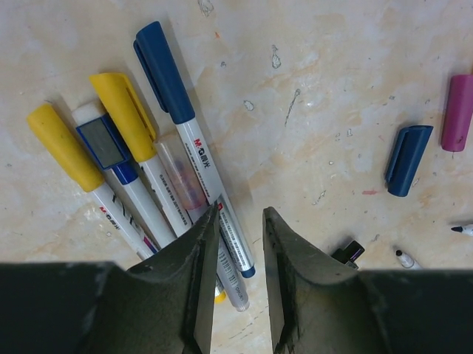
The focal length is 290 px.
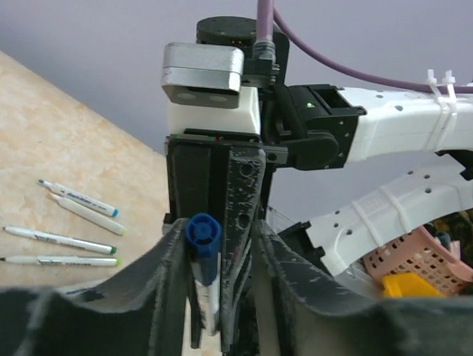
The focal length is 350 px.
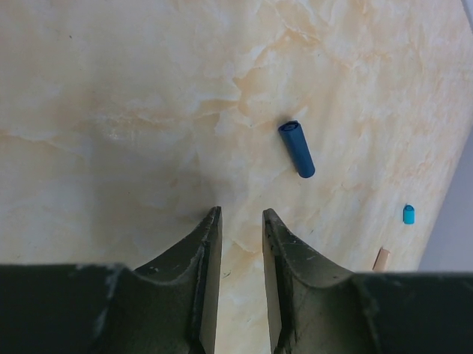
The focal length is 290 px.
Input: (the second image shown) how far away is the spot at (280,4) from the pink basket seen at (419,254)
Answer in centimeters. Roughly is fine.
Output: ~57 cm
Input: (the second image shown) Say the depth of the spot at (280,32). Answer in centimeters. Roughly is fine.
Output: Close to 26 cm.
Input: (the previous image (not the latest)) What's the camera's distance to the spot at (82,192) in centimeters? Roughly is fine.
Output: It's roughly 49 cm from the lens.
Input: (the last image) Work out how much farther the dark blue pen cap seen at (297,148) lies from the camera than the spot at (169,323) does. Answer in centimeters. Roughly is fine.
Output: That's about 12 cm.
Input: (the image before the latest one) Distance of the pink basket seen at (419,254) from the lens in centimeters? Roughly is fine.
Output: Maybe 75 cm.
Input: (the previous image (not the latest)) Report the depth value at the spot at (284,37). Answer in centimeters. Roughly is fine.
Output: Estimated at 27 cm.
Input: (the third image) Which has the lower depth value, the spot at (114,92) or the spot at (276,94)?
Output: The closer one is the spot at (114,92).
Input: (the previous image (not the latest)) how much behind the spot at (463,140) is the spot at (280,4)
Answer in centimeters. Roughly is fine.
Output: 25 cm.
